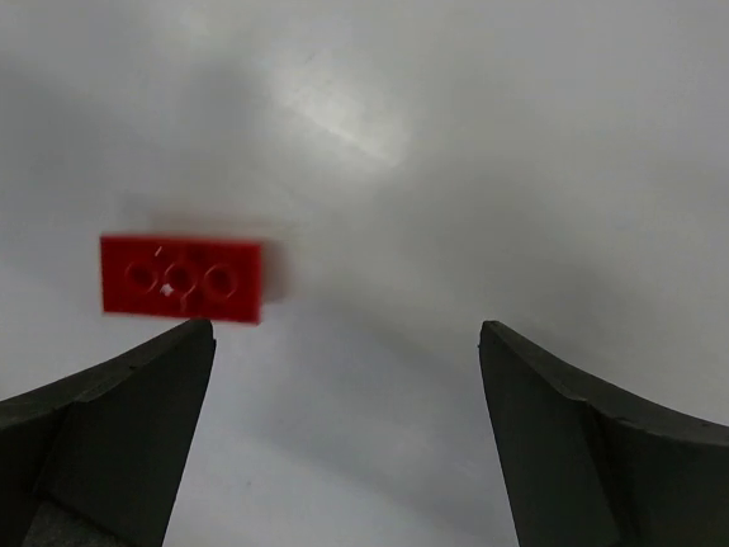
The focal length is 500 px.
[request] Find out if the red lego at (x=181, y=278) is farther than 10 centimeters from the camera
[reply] yep
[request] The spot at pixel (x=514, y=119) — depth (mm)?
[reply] About 184 millimeters.
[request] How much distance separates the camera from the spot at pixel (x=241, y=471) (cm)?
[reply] That's 22.3 centimeters.
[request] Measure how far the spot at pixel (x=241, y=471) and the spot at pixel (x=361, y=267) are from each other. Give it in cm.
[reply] Estimated: 10.8 centimeters.
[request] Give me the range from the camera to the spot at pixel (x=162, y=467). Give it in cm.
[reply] The spot at pixel (x=162, y=467) sits about 11.4 centimeters away.
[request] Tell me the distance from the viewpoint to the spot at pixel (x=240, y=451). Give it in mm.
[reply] 221 millimeters from the camera.
